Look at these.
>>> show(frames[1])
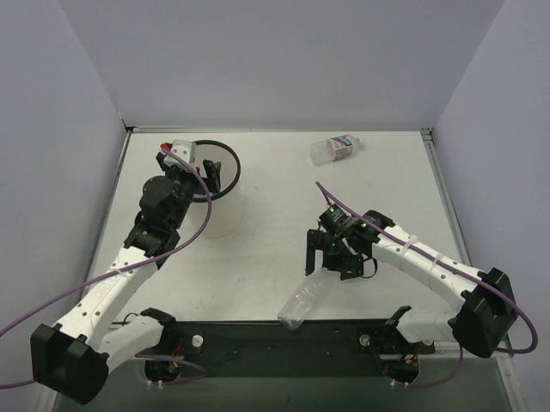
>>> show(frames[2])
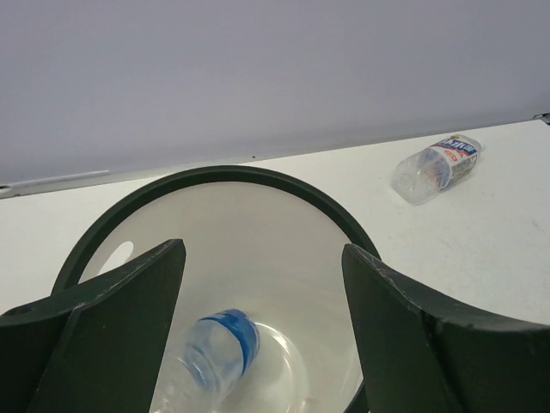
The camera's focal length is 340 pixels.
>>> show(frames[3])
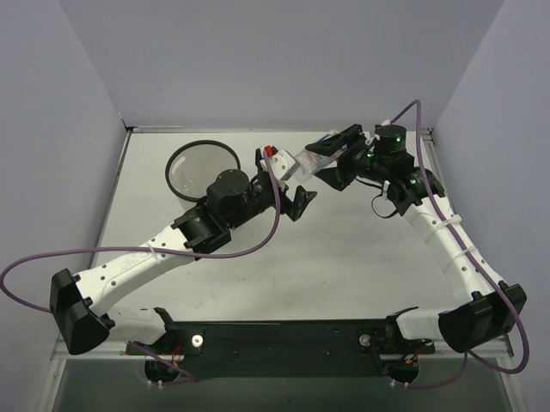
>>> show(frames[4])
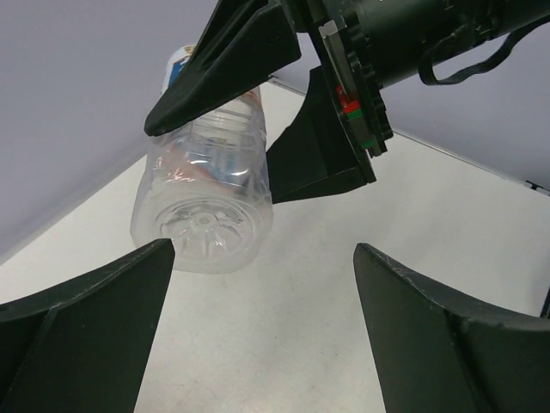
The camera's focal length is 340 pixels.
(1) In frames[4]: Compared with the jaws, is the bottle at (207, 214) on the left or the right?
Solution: Left
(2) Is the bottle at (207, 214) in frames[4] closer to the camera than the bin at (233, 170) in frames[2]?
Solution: Yes
